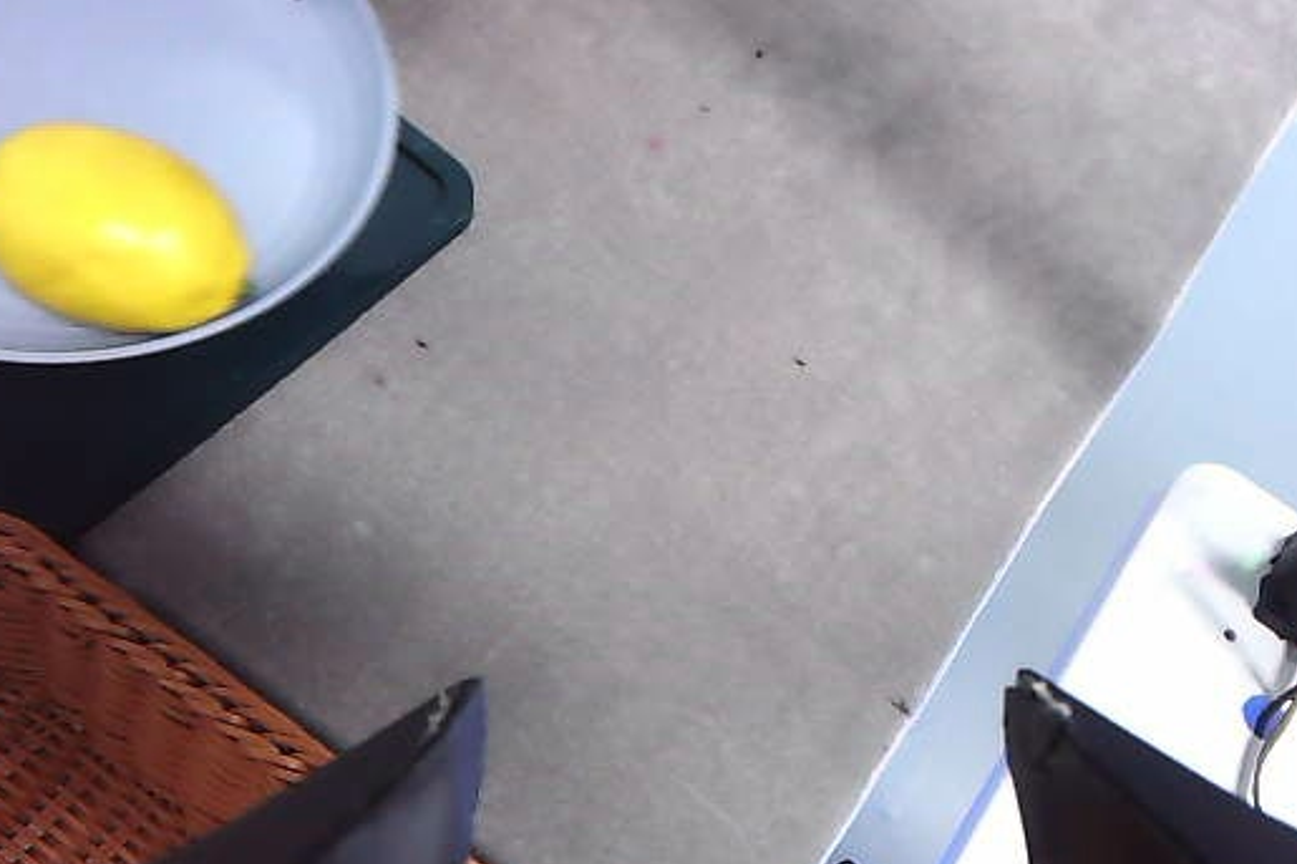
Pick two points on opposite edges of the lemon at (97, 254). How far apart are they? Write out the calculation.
Actual size ≈ 6.4 cm
Edges: (83, 324), (124, 132)
Apparent size = √((124 − 83)² + (324 − 132)²) = 196 px
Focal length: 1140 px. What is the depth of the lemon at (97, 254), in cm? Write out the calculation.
Depth = focal length × actual size ÷ apparent size = 1140 × 6.4 ÷ 196 = 37.2 cm
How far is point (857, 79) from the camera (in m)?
0.618
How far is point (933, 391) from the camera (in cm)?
53.9
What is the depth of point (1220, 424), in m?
1.656
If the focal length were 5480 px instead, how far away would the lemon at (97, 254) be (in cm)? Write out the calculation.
Depth = focal length × actual size ÷ apparent size = 5480 × 6.4 ÷ 196 = 178.9 cm
